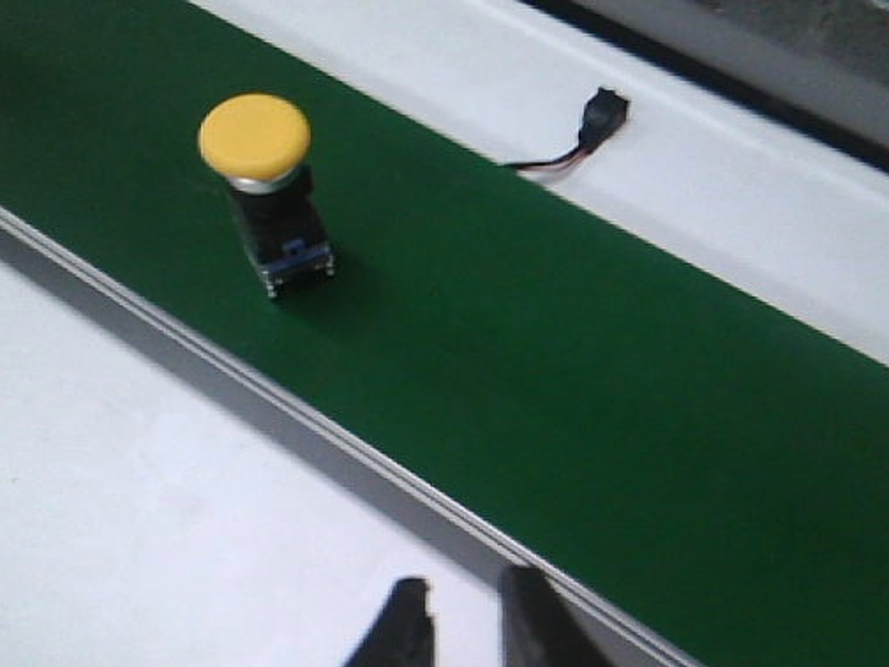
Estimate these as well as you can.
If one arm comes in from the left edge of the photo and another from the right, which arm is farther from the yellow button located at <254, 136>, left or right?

right

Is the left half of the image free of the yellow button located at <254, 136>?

no

